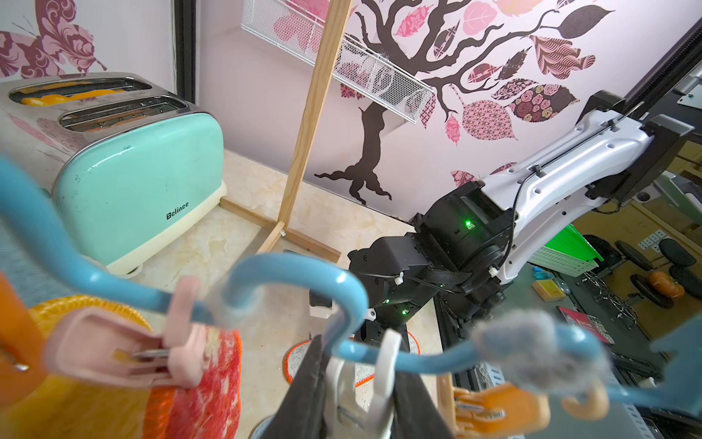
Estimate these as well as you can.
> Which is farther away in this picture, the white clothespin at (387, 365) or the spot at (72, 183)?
spot at (72, 183)
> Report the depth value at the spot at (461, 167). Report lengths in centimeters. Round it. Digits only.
72
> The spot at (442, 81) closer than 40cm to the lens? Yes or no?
No
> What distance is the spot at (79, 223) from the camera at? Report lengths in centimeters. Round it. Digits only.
28
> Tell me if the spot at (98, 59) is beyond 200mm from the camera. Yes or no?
Yes
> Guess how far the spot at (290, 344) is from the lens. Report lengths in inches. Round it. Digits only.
15
